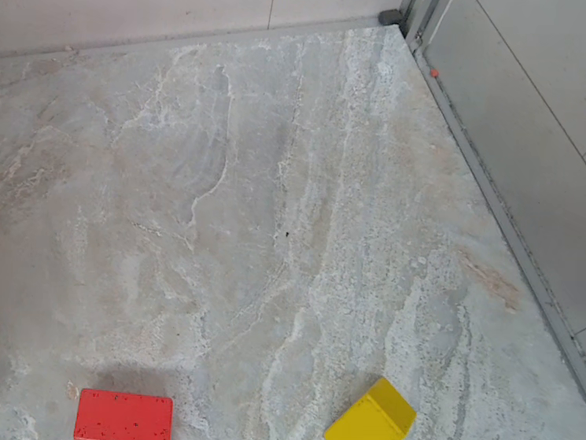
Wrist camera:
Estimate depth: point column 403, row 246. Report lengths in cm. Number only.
44.6
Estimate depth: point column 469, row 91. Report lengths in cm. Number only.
55.9
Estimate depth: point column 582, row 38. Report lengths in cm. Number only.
43.9
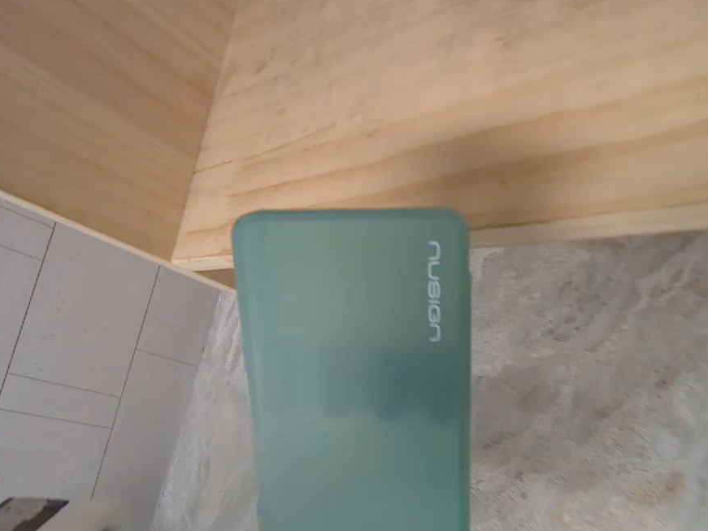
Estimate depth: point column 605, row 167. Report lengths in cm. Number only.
16.9
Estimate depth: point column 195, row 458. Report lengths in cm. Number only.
67.1
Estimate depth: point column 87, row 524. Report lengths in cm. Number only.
21.7
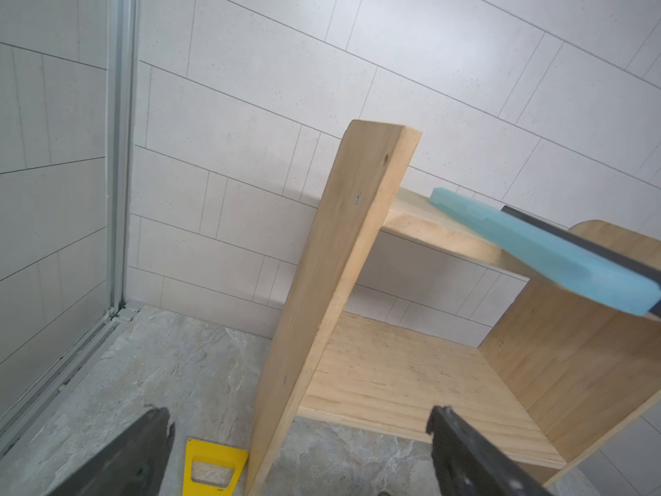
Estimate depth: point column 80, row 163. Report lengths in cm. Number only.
39.9
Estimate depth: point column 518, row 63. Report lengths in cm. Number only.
51.1
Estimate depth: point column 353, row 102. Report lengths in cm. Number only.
50.6
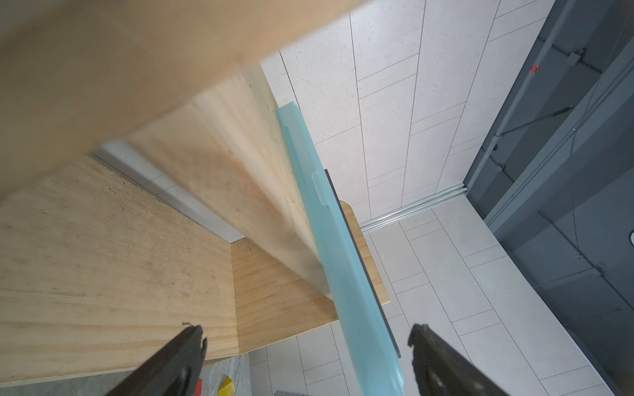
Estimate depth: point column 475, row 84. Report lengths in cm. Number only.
48.8
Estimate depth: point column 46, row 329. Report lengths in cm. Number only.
16.7
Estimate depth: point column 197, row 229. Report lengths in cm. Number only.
37.9
